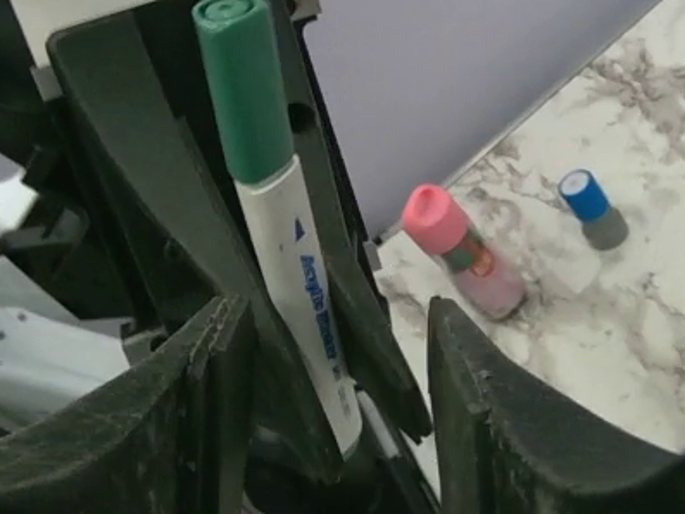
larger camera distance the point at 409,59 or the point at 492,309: the point at 409,59
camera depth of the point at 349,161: 76.2cm
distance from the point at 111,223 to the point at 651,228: 45.9cm
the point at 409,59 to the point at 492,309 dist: 27.8cm
